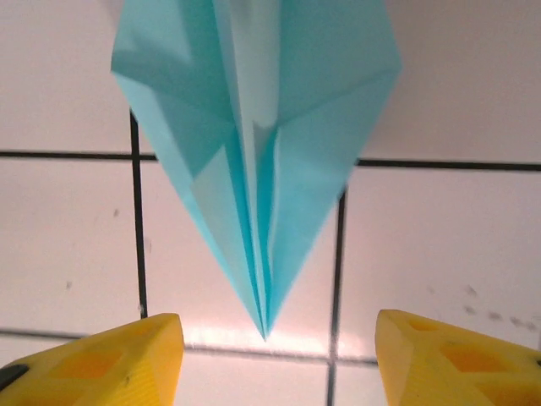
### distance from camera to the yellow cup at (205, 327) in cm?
not in frame

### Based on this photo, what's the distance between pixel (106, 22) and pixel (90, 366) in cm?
15 cm

